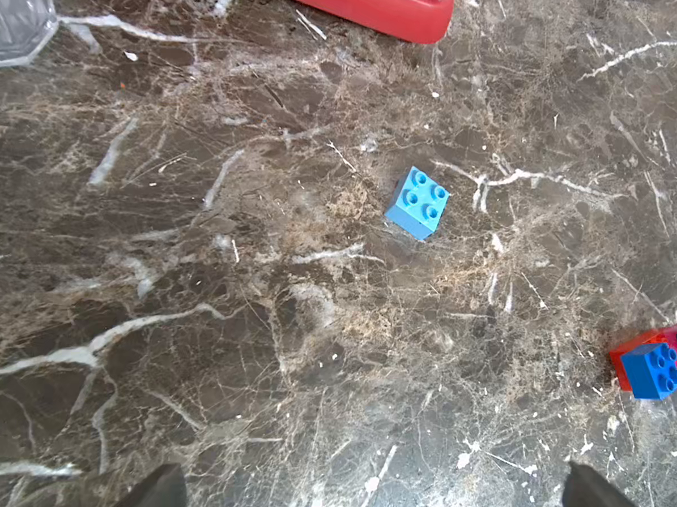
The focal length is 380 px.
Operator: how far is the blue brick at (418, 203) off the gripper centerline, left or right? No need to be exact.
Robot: 1 inch to the right
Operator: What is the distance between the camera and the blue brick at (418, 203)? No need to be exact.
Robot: 10 inches
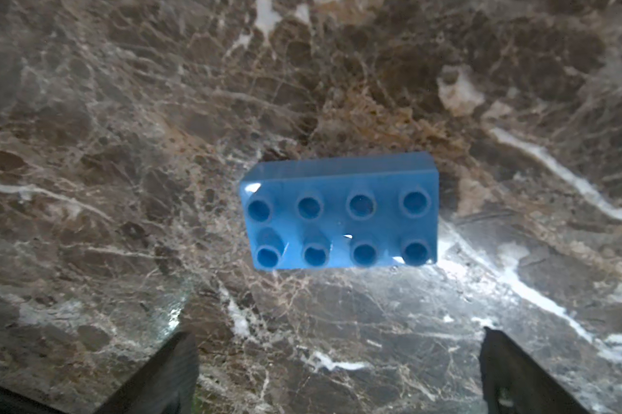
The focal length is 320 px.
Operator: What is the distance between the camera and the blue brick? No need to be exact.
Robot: 4 inches
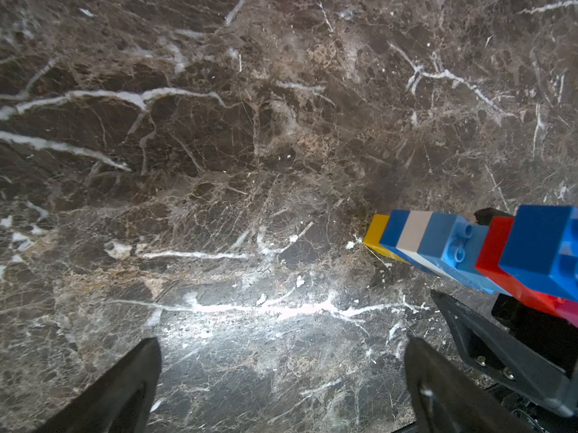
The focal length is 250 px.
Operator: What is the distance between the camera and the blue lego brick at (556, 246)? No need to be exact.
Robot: 4 inches
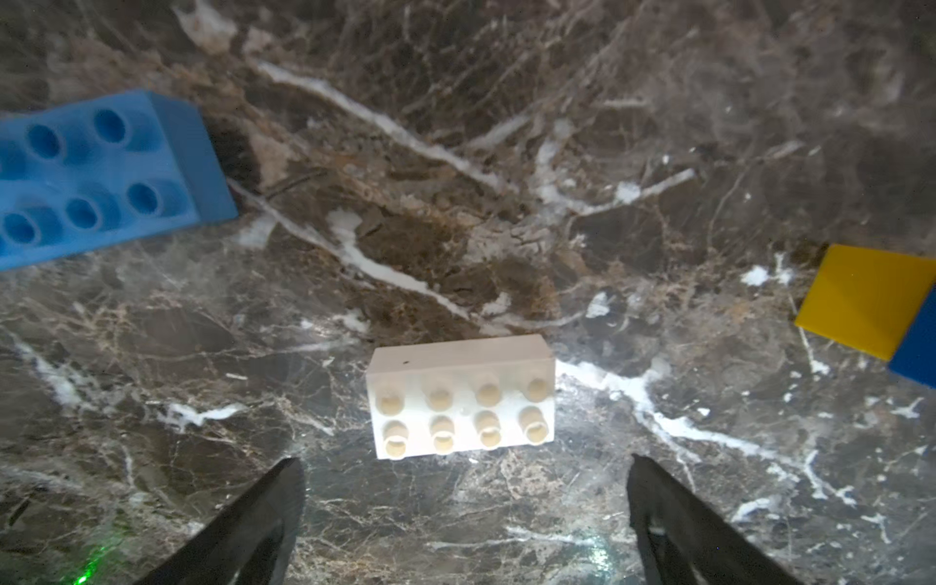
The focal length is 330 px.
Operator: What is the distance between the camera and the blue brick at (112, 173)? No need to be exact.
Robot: 3 inches
